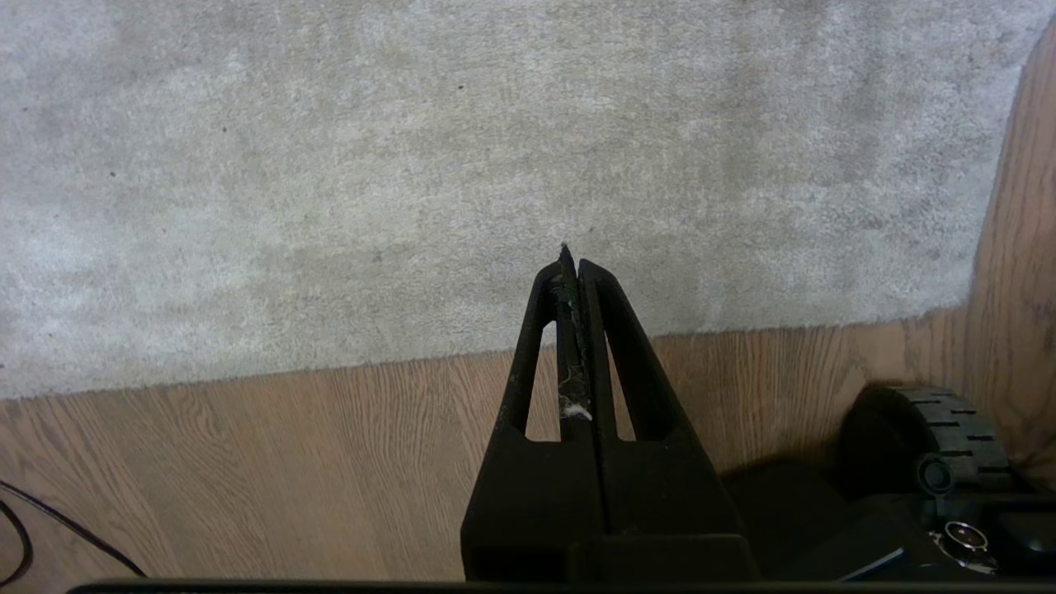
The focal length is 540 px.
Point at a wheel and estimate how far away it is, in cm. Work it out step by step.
Pixel: (907, 423)
Edges: (838, 442), (995, 437)
Size in the image = sqrt((995 - 838)^2 + (442 - 437)^2) = 157 px
True size ≈ 14.0 cm
Distance from the camera = focal length * true size / size in the image = 540 * 14.0 / 157 = 48.2 cm
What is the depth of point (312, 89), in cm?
42.6
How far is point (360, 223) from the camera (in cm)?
47.2
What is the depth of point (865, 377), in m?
0.531
